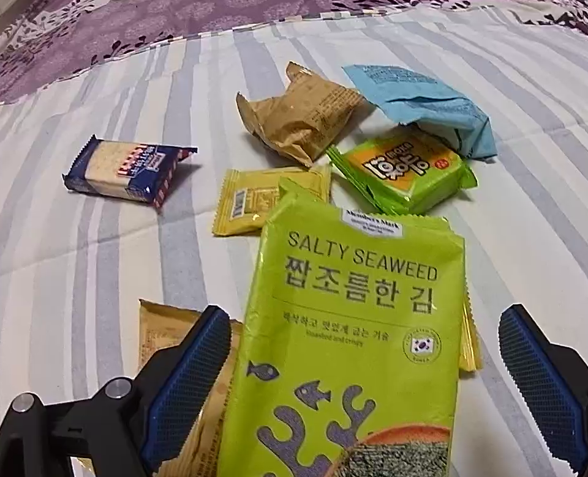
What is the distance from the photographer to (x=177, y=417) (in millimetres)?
80

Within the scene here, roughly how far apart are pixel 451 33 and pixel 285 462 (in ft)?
1.663

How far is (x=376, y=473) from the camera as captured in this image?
3.87 inches

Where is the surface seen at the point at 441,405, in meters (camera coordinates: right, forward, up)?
(0.045, 0.106, -0.055)

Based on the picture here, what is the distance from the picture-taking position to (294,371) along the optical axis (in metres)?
0.110

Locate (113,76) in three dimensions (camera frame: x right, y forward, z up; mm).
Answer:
(-310, 533, 255)

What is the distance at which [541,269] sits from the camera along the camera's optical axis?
18.9cm

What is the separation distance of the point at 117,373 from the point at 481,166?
27.4cm

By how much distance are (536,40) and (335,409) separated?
53.4 cm

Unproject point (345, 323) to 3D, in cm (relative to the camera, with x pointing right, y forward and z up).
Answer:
(1.6, 11.5, -2.7)

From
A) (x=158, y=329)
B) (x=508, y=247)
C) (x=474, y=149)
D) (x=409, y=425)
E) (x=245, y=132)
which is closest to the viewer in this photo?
(x=409, y=425)

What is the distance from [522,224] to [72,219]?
32.9 cm

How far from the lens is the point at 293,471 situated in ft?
0.319

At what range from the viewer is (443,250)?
0.122 m

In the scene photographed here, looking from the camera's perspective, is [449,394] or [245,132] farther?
[245,132]

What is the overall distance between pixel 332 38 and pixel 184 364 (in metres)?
0.438

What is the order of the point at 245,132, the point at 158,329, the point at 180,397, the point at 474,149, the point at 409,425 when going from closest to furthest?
the point at 180,397 < the point at 409,425 < the point at 158,329 < the point at 474,149 < the point at 245,132

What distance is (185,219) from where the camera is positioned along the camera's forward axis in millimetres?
248

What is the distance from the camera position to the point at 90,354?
19.6cm

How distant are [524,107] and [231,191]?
0.265m

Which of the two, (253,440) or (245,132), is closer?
(253,440)

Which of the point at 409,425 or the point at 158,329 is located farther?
the point at 158,329

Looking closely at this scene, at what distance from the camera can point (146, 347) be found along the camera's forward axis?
16.6 centimetres
